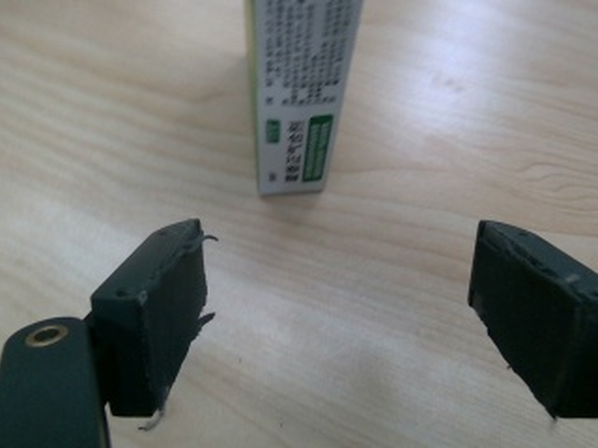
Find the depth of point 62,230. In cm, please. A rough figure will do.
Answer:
15 cm
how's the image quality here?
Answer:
a bit soft and grainy
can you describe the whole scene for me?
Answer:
a narrow white box with green labels and chinese text sits on a pale wood-grain surface near the top of the view. two dark, worn-looking gripper fingers reach in from the lower left and right, with a clear gap between them. nothing else is on the visible part of the surface.
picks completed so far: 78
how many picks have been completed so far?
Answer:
78 picks have been completed so far.
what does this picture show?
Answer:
a white and green box with chinese writing on a light wood-grain surface, with the dark jaws of a gripper in front of it.
